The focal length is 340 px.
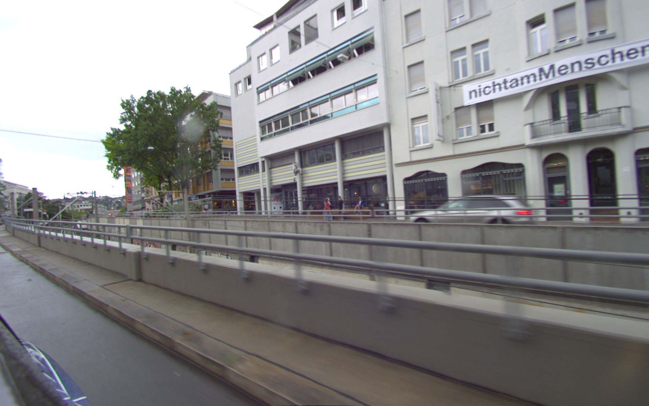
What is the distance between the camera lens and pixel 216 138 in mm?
52990

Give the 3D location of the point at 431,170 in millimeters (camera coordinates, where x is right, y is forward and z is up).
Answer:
(7280, 21934, 1963)

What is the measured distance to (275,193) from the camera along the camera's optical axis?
39.4m

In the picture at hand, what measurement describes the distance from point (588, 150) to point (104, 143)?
62.5 metres

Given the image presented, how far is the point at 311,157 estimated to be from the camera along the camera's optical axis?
32.5 m

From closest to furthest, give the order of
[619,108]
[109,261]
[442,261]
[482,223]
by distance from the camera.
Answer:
1. [109,261]
2. [442,261]
3. [482,223]
4. [619,108]

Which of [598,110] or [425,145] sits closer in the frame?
[598,110]

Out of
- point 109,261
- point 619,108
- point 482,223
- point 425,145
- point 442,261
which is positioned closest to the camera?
point 109,261

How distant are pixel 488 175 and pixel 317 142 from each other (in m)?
13.5

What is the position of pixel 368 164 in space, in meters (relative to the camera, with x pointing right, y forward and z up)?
(3.80, 25.81, 2.75)

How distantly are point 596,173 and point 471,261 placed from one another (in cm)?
1427

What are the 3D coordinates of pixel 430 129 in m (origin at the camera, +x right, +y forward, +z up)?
(7.23, 21.93, 4.58)

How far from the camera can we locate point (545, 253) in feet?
29.2

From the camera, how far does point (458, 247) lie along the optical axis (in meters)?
10.4

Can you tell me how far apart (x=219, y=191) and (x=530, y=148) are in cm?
4378

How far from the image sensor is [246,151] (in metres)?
38.8

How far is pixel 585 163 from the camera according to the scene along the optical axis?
55.3 ft

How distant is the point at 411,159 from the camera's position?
2284 centimetres

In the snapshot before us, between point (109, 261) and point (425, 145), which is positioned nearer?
point (109, 261)

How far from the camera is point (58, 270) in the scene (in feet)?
25.5

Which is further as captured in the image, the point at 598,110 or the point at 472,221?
the point at 598,110

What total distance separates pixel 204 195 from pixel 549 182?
5041 centimetres

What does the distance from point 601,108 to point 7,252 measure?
2689cm
